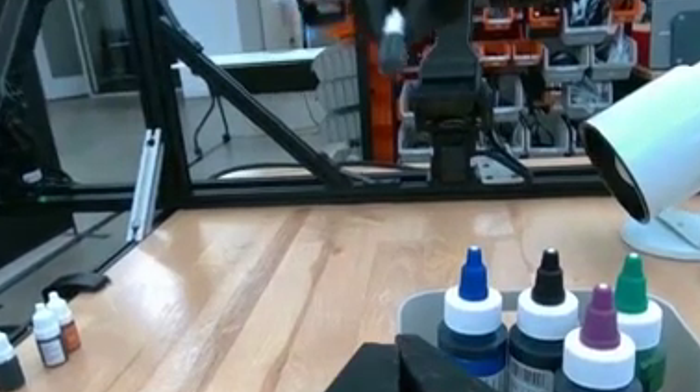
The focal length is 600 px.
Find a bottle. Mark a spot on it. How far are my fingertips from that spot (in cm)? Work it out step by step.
Where the fingertips would meet: pixel (393, 357), depth ~ 10.9 cm
Bottle: pixel (471, 333), depth ~ 29.0 cm
Ahead = object depth - fingertip depth = 29.0 - 10.9 = 18.1 cm
Right of the fingertips ~ 5.5 cm
Down from the fingertips ~ 2.0 cm
Straight-line distance = sqrt(ahead**2 + right**2 + down**2) = sqrt(18.1**2 + 5.5**2 + 2.0**2) = 19.0 cm
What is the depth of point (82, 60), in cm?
449.7
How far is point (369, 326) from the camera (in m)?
0.474
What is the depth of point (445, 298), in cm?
30.1
